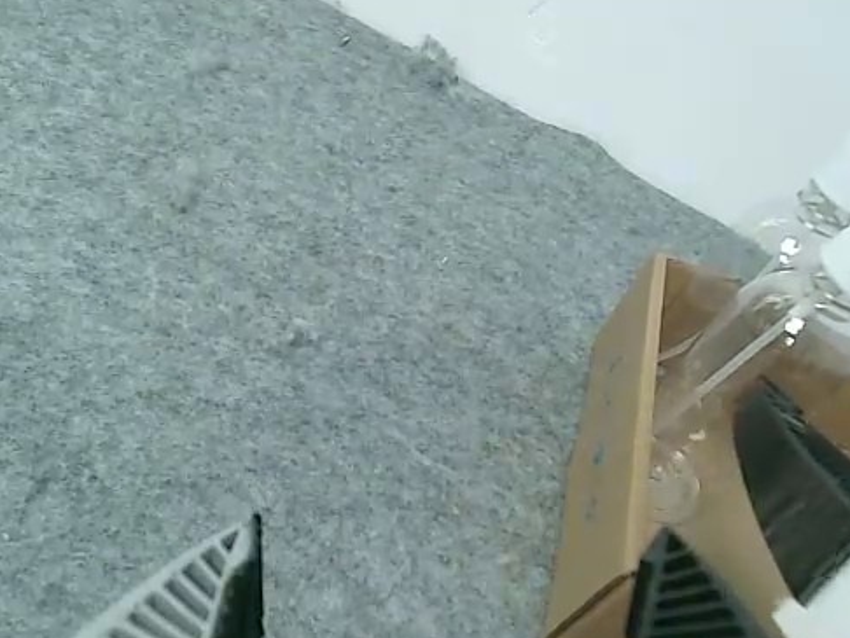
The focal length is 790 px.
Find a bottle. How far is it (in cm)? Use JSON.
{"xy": [793, 329], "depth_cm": 25.1}
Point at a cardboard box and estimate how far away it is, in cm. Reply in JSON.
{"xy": [611, 530], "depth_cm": 23.5}
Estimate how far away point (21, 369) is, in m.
0.27
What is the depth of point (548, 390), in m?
0.33
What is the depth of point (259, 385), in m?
0.28
